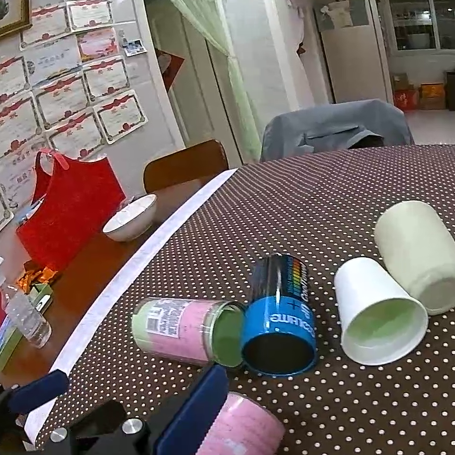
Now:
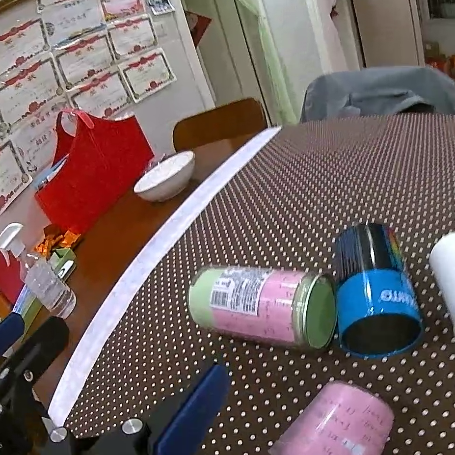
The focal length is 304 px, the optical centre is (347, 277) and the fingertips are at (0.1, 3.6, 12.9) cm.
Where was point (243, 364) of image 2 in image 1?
[176, 383]
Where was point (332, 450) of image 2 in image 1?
[215, 447]
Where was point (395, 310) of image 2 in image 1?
[282, 331]
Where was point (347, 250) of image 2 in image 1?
[254, 279]
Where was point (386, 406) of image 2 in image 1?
[271, 415]
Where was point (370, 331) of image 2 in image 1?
[265, 350]
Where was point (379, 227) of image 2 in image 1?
[287, 257]
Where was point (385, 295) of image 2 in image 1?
[273, 317]
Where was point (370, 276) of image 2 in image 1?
[267, 301]
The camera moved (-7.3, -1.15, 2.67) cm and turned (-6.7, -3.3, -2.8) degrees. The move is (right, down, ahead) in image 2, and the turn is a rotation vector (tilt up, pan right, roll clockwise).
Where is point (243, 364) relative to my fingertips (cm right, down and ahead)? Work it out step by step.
Match in image 1: (176, 383)
Lens distortion: too large to triangulate
Depth by eye ≈ 27.0 cm
Right of the camera ≈ -9.9 cm
Down from the camera ≈ 8.3 cm
Offset = (right, down, depth) − fingertips = (-9.9, 8.3, 27.0) − (0.1, 3.6, 12.9) = (-10.0, 4.7, 14.1) cm
Between the fingers? no
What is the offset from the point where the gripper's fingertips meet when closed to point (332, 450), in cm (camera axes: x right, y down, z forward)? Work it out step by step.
Match in image 1: (215, 447)
Lens distortion: too large to triangulate
Depth by eye ≈ 15.5 cm
Right of the camera ≈ -0.9 cm
Down from the camera ≈ 10.0 cm
Offset = (right, down, depth) − fingertips = (-0.9, 10.0, 15.5) − (0.1, 3.6, 12.9) = (-1.0, 6.4, 2.6) cm
Between the fingers? no
